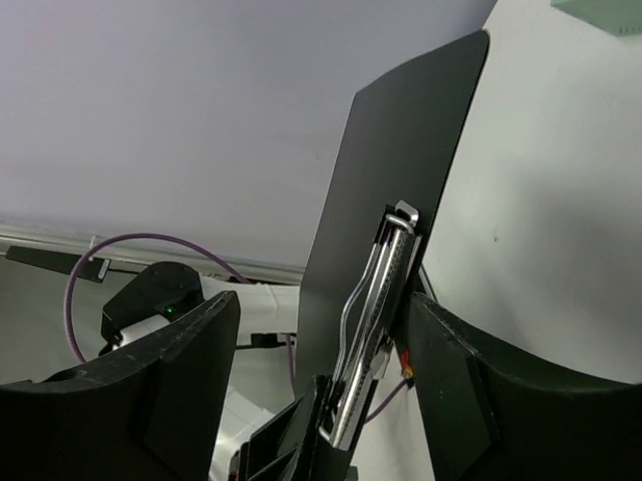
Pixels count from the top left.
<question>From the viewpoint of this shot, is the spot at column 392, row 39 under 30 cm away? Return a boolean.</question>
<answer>False</answer>
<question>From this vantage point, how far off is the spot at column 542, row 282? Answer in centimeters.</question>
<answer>About 43.6 cm</answer>
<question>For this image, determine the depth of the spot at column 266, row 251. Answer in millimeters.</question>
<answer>About 947 mm</answer>
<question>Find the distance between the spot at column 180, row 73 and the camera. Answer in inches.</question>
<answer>About 25.1 in</answer>
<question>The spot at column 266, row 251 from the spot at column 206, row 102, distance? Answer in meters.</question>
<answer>About 0.379 m</answer>
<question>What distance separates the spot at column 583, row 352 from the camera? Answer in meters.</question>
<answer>About 0.380 m</answer>
